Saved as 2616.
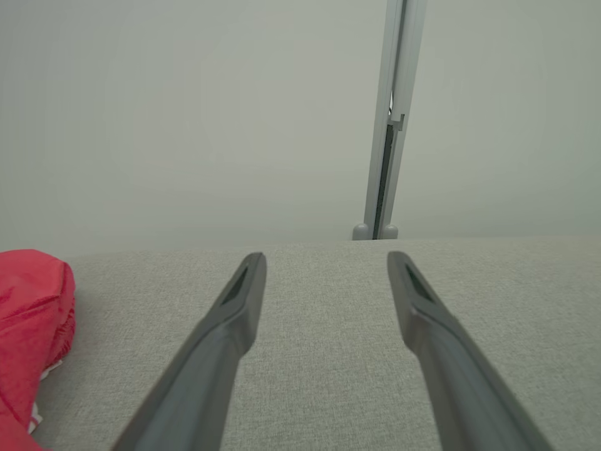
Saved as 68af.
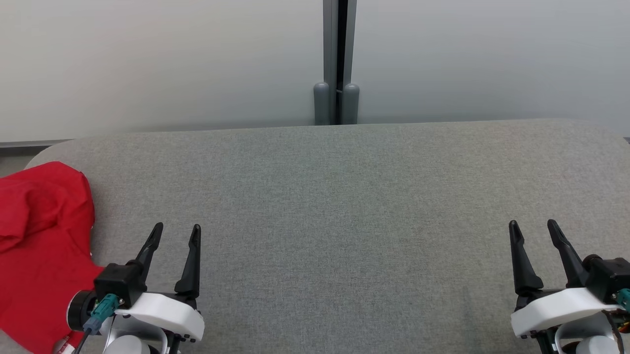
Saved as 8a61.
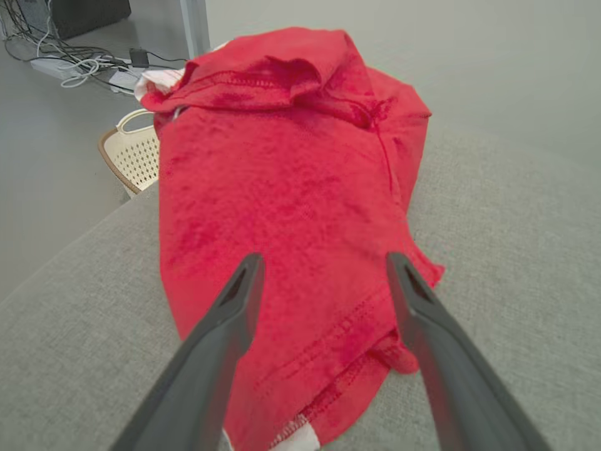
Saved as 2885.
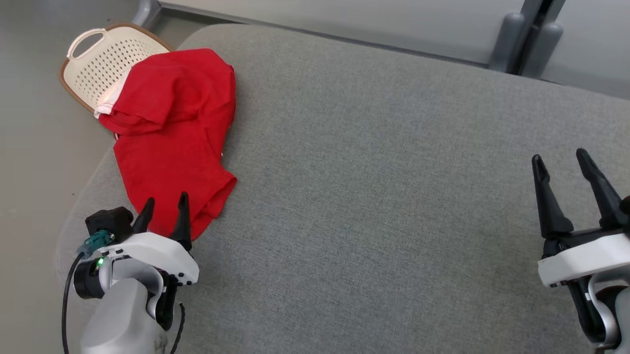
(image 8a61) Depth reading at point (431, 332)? 71 mm
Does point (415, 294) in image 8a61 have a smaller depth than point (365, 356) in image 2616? Yes
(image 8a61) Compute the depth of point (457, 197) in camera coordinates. 221 mm
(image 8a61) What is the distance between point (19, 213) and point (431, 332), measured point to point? 903 mm
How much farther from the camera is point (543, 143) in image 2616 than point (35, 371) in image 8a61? 542 mm
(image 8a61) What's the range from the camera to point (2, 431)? 123 mm
